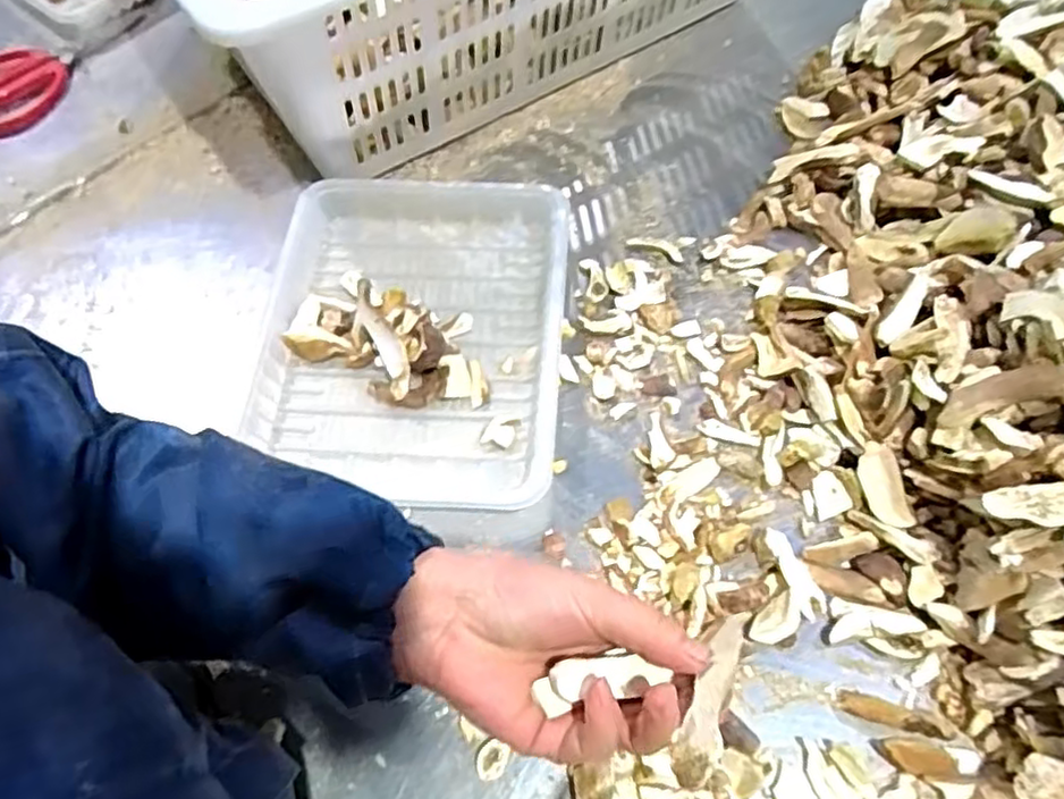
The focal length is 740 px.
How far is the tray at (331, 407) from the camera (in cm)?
51.9
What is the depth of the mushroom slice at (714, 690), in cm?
28.0
